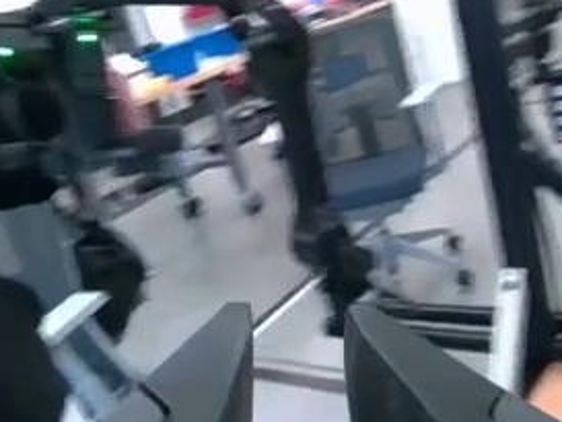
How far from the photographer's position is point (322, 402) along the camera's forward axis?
2.247 meters

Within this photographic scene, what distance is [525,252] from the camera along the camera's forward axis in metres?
0.689

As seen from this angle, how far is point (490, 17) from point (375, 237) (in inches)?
97.17

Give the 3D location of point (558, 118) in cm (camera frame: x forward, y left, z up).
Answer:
(195.4, -78.8, 26.3)

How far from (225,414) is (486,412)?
0.027 m

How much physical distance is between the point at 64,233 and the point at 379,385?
5.171 ft

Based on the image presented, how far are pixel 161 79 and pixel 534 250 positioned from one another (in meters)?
3.425

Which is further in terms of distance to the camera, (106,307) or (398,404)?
(106,307)

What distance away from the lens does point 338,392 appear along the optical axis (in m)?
2.273

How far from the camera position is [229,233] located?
433.7 centimetres

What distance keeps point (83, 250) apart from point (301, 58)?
43.76 inches

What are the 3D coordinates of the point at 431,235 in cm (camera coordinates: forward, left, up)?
(314.3, -68.9, -11.5)

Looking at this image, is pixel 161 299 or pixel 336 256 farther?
pixel 161 299

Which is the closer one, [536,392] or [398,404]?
[398,404]

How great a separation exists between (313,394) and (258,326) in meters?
0.676

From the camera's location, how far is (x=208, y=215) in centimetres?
482.0

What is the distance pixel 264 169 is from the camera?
4.688m

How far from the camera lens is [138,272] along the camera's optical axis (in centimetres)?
172.9

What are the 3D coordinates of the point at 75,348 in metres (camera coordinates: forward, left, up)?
(1.474, 0.465, -0.310)

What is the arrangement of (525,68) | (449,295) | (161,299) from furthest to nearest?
(161,299)
(449,295)
(525,68)

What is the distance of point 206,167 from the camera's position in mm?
4758

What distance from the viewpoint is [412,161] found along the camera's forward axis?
2840 millimetres

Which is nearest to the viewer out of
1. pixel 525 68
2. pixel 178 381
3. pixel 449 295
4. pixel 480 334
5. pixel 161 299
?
pixel 178 381
